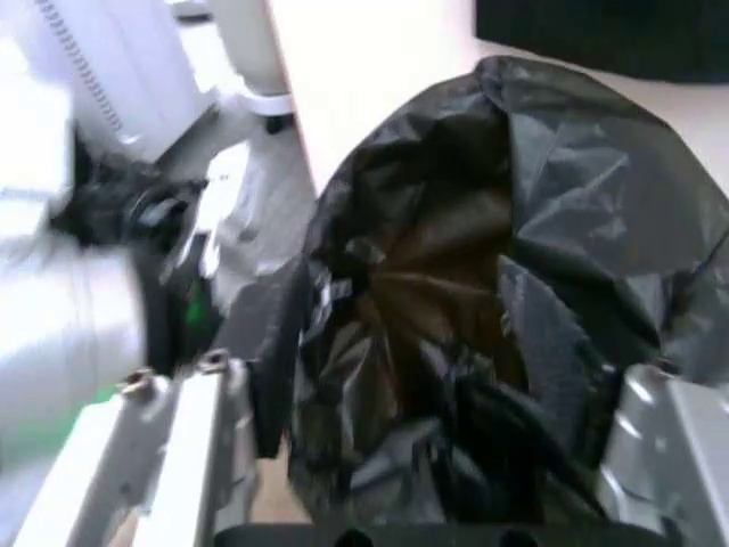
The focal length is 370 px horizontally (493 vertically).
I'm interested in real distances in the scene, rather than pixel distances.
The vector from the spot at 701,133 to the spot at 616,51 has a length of 0.13 metres.
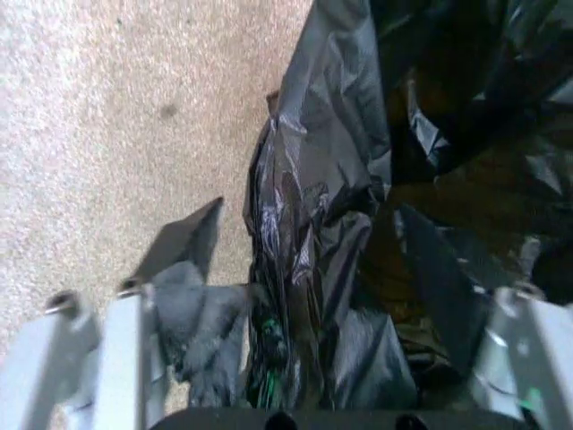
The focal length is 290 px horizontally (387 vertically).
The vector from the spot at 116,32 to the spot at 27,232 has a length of 0.19 metres.
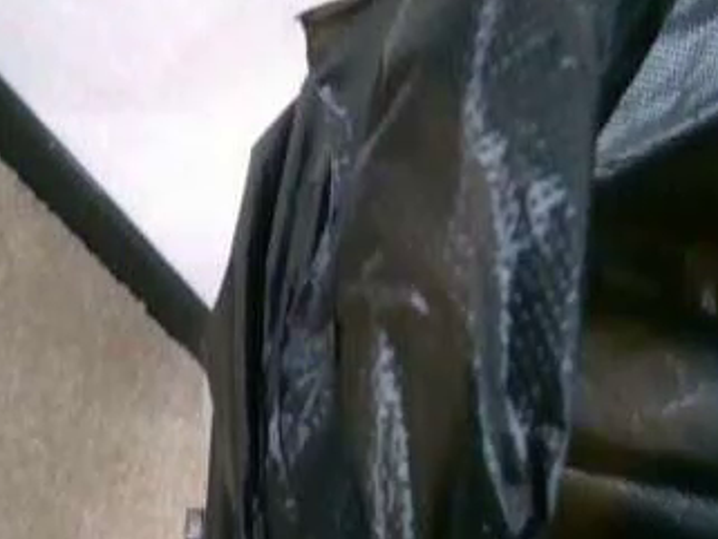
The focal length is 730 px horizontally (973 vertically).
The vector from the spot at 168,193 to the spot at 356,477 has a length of 0.53 metres.
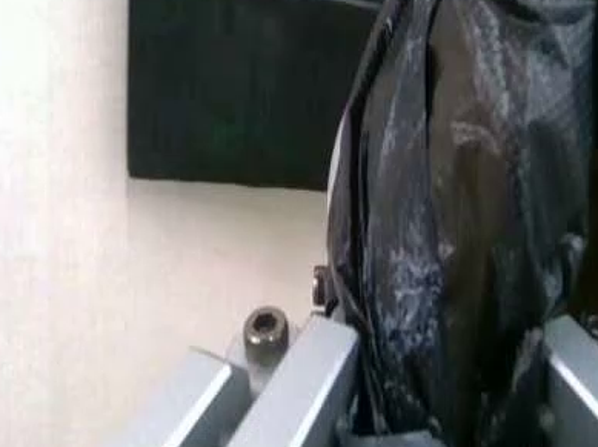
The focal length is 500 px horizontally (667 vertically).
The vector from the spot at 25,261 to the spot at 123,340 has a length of 0.09 metres.
